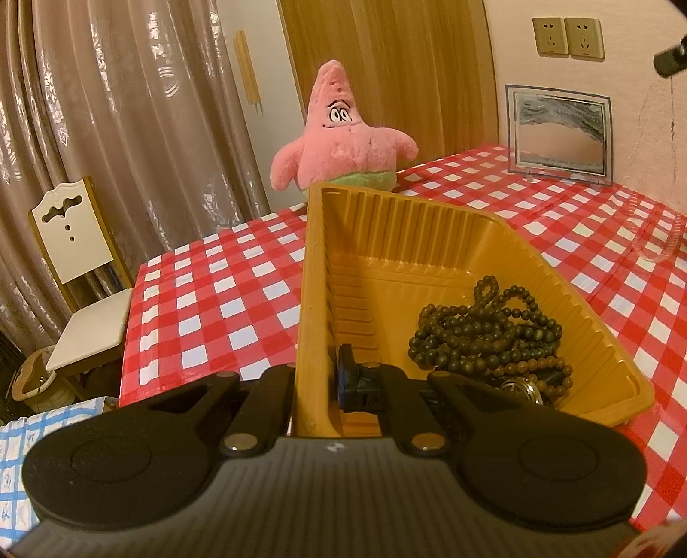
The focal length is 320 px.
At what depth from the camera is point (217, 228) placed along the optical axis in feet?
4.441

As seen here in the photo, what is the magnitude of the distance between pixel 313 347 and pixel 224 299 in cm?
27.6

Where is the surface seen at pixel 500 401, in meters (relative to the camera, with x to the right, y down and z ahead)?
(0.043, 0.034, 0.071)

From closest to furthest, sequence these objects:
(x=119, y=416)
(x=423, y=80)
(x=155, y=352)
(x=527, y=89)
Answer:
(x=119, y=416) → (x=155, y=352) → (x=527, y=89) → (x=423, y=80)

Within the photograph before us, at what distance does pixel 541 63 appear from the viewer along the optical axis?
1.555ft

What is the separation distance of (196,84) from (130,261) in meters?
0.819

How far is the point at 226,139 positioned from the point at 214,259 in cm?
96.7

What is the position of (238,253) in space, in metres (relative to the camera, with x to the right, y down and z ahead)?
(-0.141, -0.028, 0.457)

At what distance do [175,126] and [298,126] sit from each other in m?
0.860

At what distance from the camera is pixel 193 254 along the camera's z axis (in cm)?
48.0

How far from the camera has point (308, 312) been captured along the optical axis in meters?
0.134

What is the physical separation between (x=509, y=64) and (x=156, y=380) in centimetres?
88.9

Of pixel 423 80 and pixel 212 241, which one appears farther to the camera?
pixel 423 80

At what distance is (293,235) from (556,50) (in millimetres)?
663

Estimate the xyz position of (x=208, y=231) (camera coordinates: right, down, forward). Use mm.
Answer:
(-567, -181, 1353)

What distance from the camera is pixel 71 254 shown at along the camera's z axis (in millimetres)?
1020

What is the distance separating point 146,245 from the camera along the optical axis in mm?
1257

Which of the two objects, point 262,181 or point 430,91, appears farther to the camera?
point 262,181

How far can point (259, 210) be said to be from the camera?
137.0 centimetres

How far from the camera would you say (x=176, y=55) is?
3.036 feet

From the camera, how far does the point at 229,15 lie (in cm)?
72.3

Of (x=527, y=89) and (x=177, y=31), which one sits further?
(x=177, y=31)

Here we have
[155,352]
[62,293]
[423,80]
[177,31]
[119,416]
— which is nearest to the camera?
[119,416]
